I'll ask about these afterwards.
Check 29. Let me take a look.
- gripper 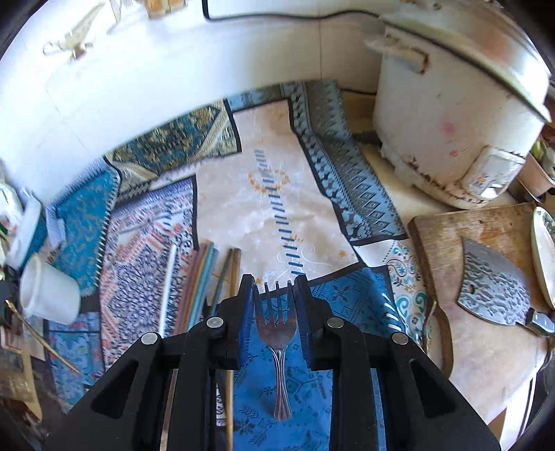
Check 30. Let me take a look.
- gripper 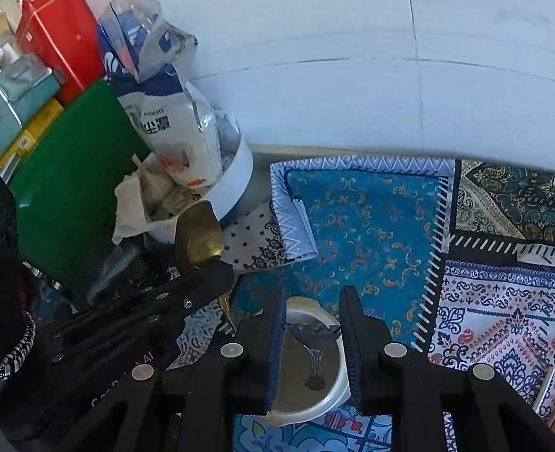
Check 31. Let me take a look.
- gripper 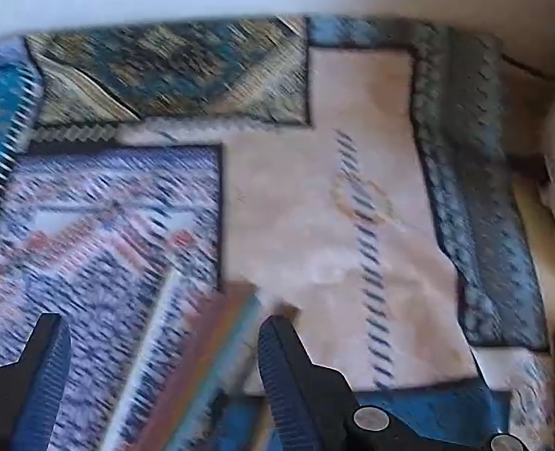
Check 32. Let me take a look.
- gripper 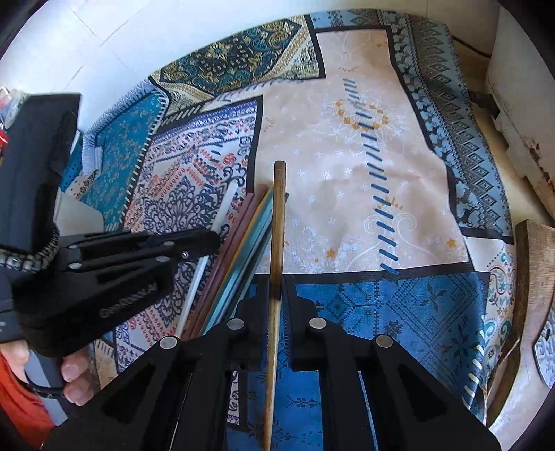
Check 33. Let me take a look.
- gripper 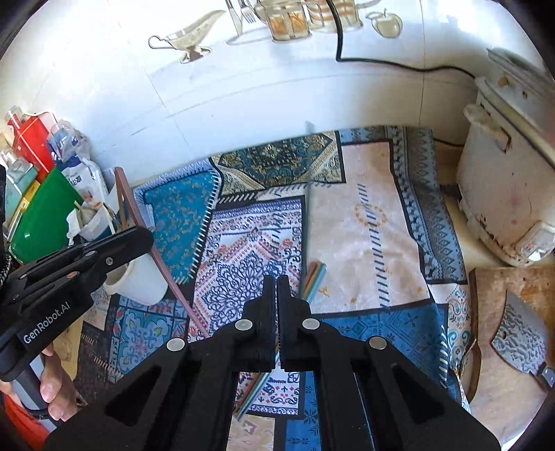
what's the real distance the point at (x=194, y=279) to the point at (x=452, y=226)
about 16.6 inches

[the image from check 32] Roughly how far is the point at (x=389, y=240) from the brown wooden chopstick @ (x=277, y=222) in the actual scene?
about 3.1 inches

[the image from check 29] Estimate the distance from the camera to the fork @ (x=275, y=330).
about 4.2 inches

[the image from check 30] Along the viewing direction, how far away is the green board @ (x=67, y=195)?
about 13.4 inches

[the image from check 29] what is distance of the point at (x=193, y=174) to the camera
about 11.7 inches

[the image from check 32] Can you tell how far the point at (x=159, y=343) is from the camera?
about 2.5 inches

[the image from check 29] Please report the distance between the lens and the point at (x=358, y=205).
about 9.6 inches

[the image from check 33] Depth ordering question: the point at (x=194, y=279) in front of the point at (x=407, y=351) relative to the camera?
no

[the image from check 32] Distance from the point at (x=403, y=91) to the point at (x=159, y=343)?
about 11.3 inches

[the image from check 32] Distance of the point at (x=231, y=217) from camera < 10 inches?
yes

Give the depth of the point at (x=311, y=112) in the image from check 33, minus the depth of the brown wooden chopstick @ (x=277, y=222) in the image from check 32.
7.1 inches

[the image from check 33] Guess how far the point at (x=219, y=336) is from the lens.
about 2.8 inches

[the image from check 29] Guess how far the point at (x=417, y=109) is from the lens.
about 6.3 inches

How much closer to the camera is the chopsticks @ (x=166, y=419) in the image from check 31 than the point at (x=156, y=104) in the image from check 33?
2.0 inches

